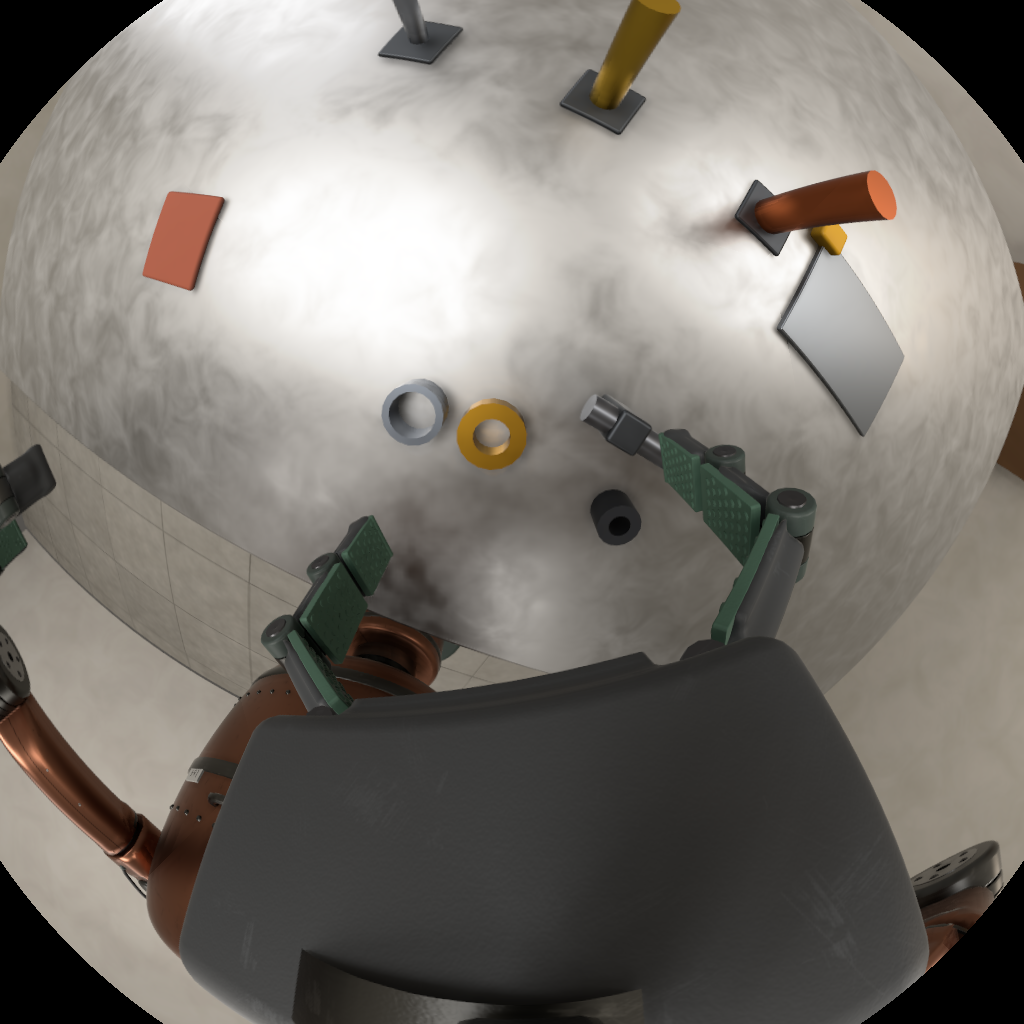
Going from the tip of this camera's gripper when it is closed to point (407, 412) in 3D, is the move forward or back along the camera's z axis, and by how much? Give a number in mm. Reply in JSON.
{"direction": "forward", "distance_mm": 107}

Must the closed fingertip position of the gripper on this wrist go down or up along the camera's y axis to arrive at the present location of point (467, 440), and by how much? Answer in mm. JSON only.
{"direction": "up", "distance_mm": 46}

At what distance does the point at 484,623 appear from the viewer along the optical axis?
38.6 centimetres

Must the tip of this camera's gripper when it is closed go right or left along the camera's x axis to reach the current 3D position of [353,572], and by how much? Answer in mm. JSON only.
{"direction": "left", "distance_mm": 70}

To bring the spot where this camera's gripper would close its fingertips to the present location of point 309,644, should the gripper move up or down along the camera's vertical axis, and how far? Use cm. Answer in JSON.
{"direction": "down", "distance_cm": 5.4}

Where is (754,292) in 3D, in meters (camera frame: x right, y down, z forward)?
(0.199, -0.180, 0.224)

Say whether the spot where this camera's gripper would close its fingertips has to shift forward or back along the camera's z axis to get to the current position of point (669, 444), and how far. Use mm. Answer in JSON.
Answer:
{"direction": "back", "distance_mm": 25}

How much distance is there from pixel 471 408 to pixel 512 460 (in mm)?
50

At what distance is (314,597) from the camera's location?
0.120 m

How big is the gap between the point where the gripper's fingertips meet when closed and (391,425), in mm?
135

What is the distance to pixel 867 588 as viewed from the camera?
1.302ft

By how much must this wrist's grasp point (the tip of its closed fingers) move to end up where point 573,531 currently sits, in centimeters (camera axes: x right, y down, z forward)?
(5.3, 2.4, 16.1)

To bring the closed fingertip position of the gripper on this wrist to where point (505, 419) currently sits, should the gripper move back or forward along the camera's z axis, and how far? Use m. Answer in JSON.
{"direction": "forward", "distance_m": 0.093}

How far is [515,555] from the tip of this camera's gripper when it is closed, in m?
0.179

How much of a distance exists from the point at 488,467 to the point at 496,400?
0.167ft

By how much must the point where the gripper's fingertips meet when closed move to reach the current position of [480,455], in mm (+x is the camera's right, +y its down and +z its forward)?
(-26, -35, 106)

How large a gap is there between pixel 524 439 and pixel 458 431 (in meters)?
0.049

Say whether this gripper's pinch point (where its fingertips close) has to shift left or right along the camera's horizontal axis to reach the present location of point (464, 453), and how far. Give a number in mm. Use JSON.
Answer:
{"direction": "left", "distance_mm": 38}

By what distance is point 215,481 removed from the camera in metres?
0.299

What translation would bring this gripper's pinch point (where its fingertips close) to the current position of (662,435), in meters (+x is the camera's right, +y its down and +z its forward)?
(0.063, -0.026, -0.019)
